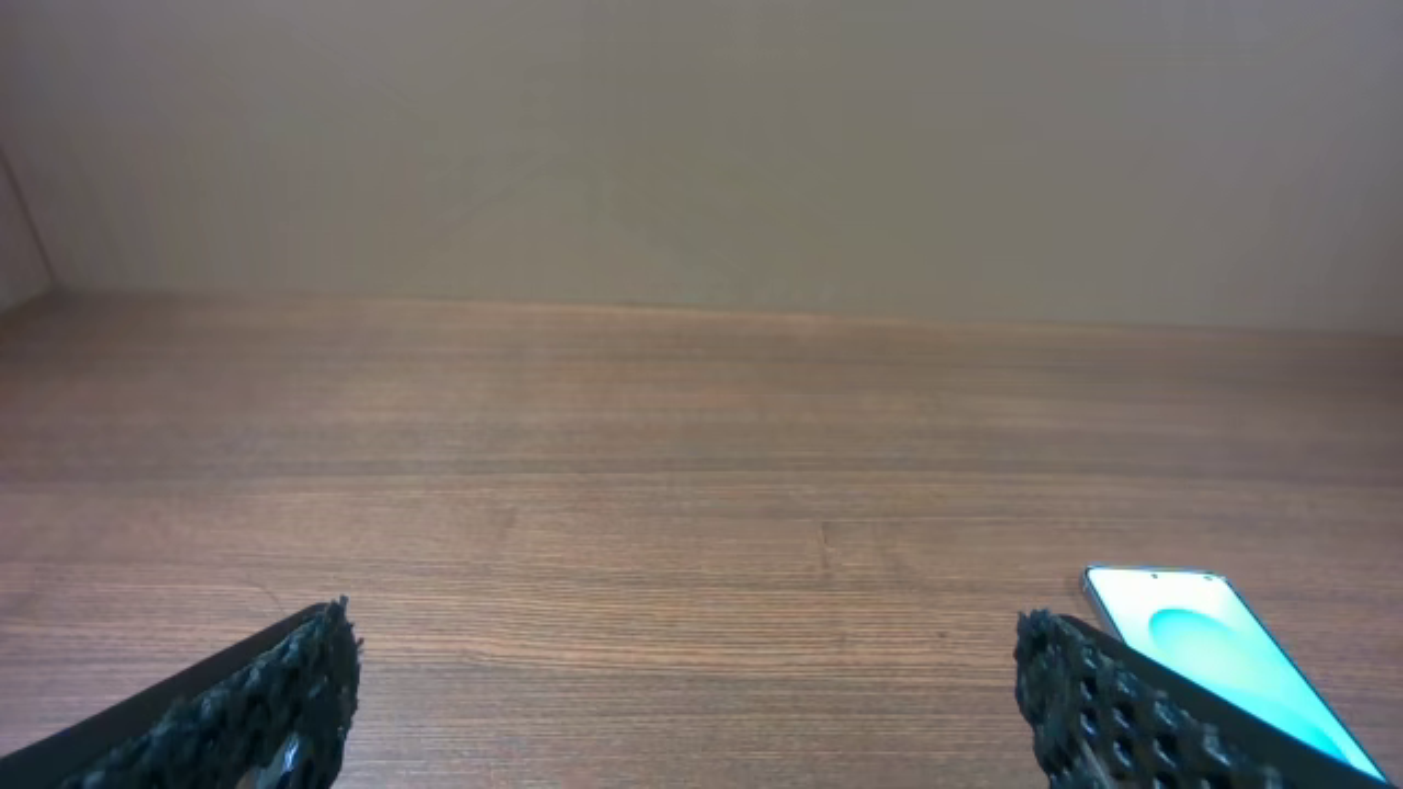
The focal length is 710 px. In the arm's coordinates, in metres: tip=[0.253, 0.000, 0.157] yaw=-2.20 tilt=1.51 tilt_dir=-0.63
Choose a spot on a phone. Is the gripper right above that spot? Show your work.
Phone: at (1176, 612)
Where the gripper would land: below the picture
Error right in the picture ≈ 0.226 m
Error up in the picture ≈ 0.168 m
Picture right, in the arm's axes = (cos(yaw), sin(yaw)) = (cos(-2.20), sin(-2.20)) = (-0.589, -0.808)
Picture up, in the arm's axes = (-sin(yaw), cos(yaw)) = (0.808, -0.589)
Move = error right × picture right + error up × picture up = 0.226 × (-0.589, -0.808) + 0.168 × (0.808, -0.589) = (0.003, -0.282) m
Goal = tip + move = (0.253, 0.000) + (0.003, -0.282) = (0.256, -0.282) m
Length of the move = √(0.003² + (-0.282)²) = 0.282 m
Lined up (within 0.02 m)? 0.282 ≥ 0.02, so no
